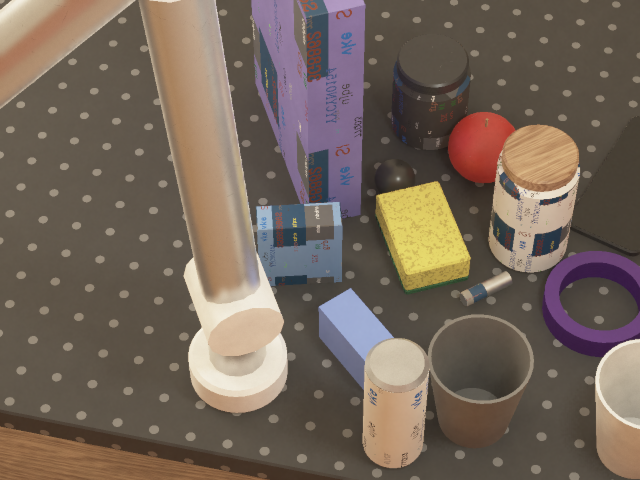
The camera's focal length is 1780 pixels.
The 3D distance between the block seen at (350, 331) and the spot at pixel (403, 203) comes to 0.16 m.
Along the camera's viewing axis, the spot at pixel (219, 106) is 1.28 m out.
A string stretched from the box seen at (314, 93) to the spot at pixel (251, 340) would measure 0.22 m.
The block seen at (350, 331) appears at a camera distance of 1.58 m.
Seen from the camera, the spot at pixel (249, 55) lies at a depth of 1.84 m.
